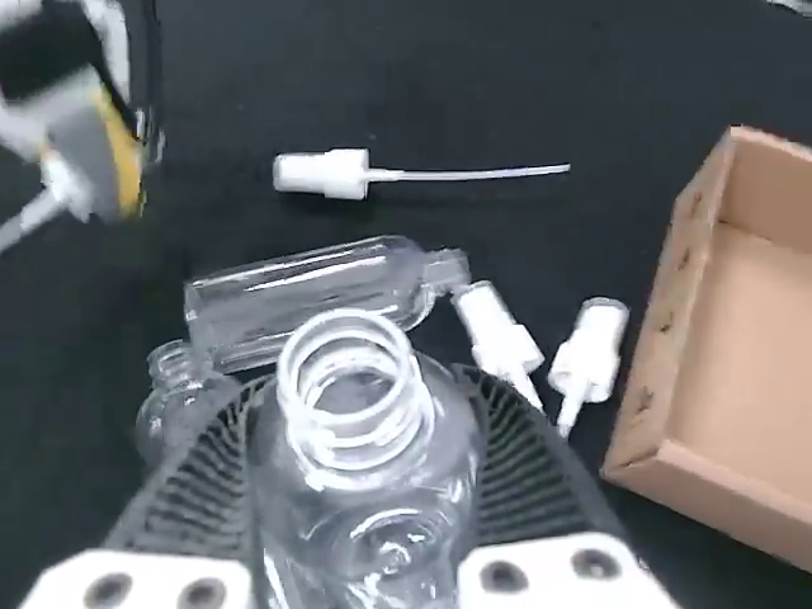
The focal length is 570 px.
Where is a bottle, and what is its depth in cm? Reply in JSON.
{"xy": [244, 310], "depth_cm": 23.7}
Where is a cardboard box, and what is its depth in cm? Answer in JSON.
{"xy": [712, 440], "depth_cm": 23.6}
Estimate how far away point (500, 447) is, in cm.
10.3
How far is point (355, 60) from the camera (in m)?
0.313
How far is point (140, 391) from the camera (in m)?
0.240
